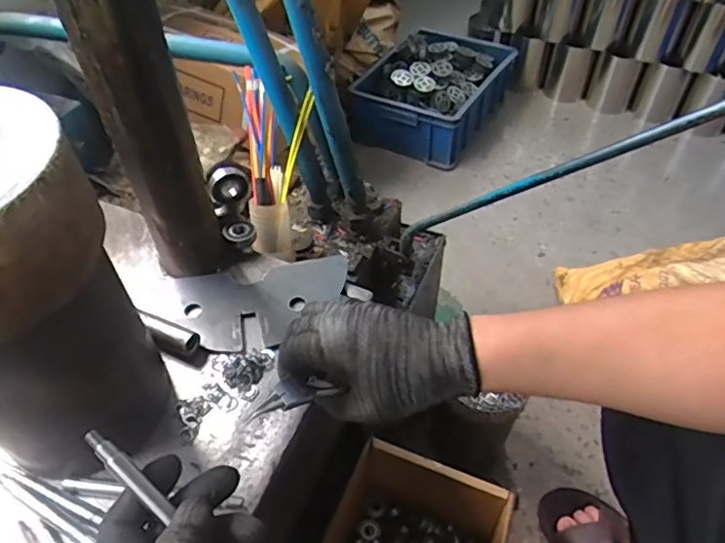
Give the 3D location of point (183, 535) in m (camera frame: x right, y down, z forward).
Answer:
(-0.092, 0.137, 0.287)

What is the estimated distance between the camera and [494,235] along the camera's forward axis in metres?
1.255

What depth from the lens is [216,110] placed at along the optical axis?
1.048 m

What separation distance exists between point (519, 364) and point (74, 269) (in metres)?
0.298

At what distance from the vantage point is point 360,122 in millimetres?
1404

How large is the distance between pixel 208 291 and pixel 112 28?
25.2 cm

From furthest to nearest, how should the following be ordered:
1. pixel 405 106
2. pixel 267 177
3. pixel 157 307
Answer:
pixel 405 106
pixel 267 177
pixel 157 307

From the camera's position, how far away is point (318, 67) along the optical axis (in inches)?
21.72

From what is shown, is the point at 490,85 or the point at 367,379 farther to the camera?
the point at 490,85

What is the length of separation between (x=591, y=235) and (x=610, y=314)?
3.042ft

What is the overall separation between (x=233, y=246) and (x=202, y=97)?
0.580 metres

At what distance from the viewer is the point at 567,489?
0.838 metres

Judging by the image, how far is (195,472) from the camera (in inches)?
17.01

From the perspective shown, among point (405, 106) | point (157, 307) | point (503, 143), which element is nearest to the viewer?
point (157, 307)

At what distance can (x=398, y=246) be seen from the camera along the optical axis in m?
0.723

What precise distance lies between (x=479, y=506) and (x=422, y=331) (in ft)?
1.172

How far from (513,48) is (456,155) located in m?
0.439

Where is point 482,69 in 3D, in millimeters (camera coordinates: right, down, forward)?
(330, -554, 1524)

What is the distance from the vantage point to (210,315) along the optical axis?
1.720 feet

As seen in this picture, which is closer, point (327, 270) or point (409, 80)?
point (327, 270)

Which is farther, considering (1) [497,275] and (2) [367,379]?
(1) [497,275]

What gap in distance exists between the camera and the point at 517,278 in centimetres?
116.4

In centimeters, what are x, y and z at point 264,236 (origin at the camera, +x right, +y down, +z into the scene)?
(-11.3, -4.0, 64.1)
